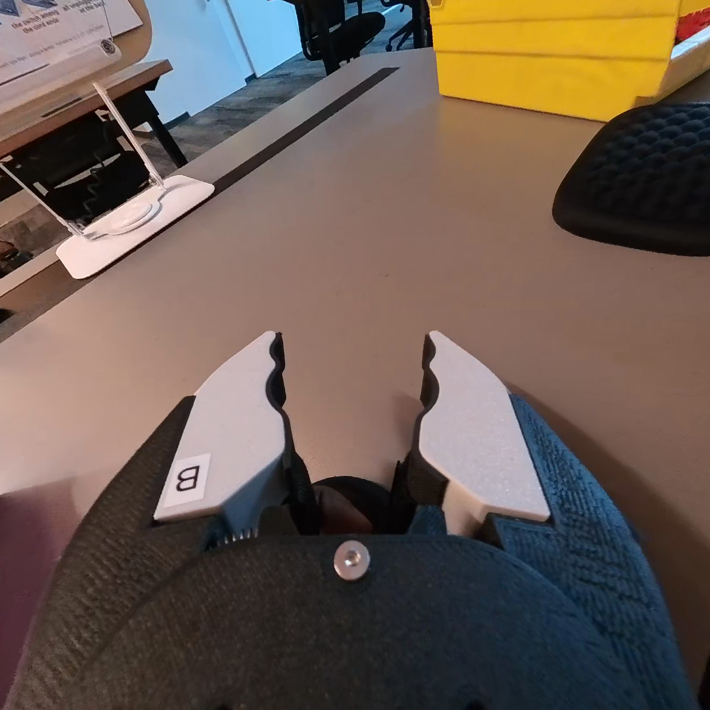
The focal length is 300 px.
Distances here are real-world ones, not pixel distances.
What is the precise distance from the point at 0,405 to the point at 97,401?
116 mm

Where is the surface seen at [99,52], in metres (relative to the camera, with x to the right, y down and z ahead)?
(-0.280, -0.331, 0.326)

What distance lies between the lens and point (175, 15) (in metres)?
3.266

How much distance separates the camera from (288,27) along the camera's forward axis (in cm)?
406.4

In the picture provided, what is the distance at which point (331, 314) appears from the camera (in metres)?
0.245

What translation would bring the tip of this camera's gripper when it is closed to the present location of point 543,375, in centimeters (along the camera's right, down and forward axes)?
(11.1, 2.2, 3.1)

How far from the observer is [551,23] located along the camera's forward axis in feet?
0.929

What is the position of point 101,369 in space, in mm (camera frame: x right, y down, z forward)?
(-233, 13, 274)

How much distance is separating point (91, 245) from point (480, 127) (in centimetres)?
55.1

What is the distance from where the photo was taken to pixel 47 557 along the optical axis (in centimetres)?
18.3

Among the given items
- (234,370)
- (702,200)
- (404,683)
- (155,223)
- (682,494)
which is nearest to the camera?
(404,683)

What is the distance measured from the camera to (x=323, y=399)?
201mm

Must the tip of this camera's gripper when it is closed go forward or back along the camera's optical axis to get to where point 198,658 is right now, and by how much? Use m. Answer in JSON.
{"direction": "back", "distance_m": 0.104}

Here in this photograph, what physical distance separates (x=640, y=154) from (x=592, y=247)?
9.3cm

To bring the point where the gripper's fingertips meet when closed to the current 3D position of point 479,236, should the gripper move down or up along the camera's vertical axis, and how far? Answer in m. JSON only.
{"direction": "up", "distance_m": 0.092}

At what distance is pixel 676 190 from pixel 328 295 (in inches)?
10.12

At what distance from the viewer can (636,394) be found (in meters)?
0.157

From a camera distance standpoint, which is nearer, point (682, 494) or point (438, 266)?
point (682, 494)

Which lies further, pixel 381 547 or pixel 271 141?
pixel 271 141

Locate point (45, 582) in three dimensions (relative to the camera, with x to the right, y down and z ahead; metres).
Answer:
(-0.182, 0.133, 0.175)

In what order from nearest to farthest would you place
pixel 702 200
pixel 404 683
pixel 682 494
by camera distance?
pixel 404 683, pixel 682 494, pixel 702 200

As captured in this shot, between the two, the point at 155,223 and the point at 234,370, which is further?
the point at 155,223

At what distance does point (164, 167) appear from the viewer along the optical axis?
2892 millimetres

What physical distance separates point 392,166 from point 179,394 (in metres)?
0.341

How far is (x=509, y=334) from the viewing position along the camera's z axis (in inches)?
7.69

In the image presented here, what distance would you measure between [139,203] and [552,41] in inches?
22.12

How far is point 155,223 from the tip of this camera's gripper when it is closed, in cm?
43.2
